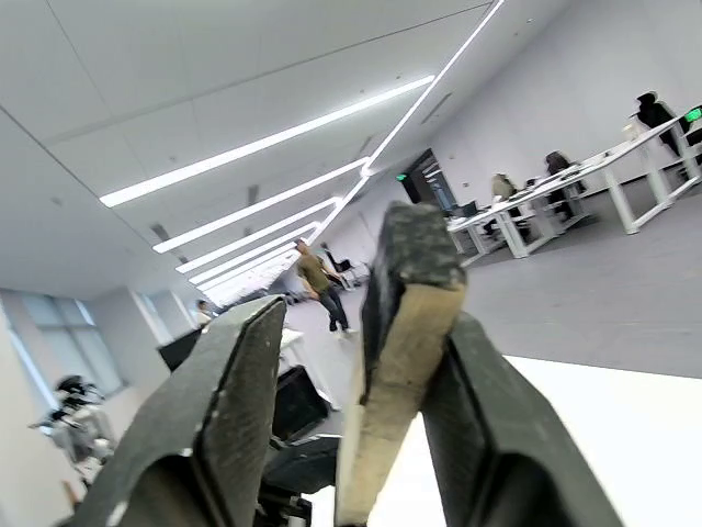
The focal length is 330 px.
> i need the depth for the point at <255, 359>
0.077 meters
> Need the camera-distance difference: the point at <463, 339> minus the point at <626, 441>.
-0.316 meters
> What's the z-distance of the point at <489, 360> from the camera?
0.069 meters
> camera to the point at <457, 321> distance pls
0.077 meters
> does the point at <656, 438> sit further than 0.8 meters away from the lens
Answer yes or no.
No
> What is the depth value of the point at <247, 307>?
0.086 meters
